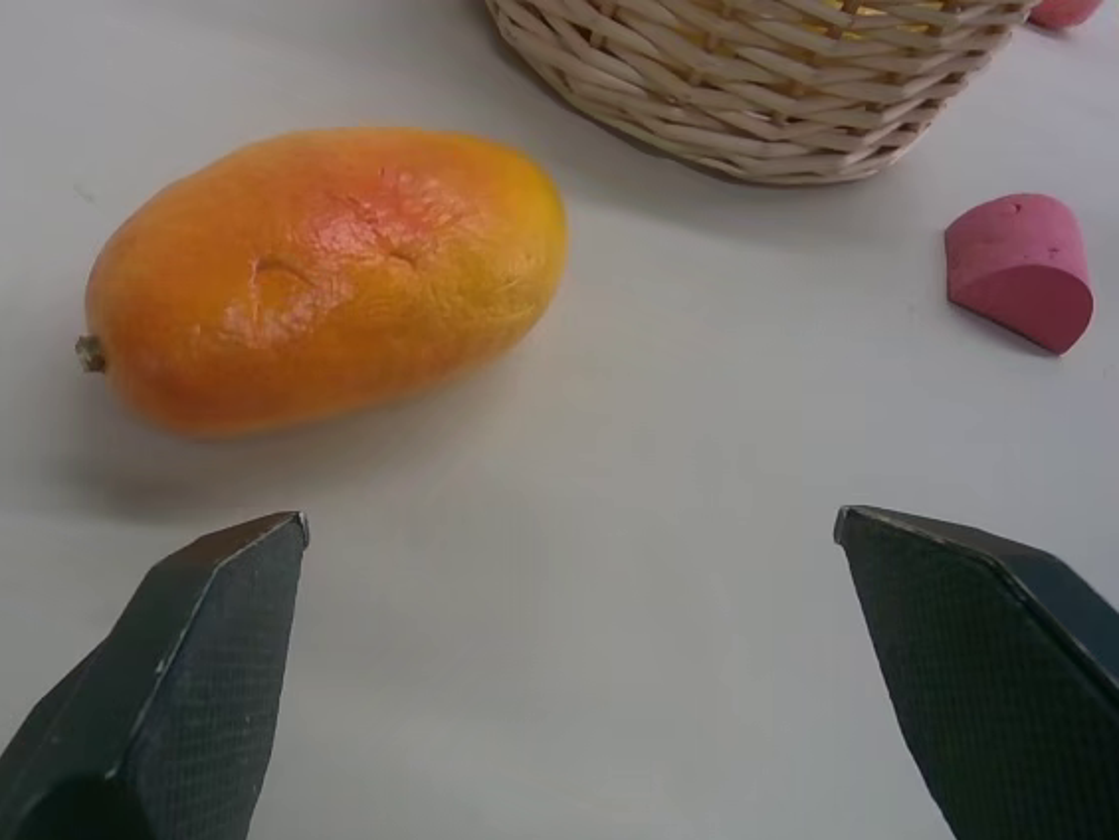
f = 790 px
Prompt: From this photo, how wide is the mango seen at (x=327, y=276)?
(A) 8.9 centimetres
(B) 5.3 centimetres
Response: B

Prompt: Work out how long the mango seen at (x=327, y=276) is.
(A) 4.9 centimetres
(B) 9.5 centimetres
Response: B

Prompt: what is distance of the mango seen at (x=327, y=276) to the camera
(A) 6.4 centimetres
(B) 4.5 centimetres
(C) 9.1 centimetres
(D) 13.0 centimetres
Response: D

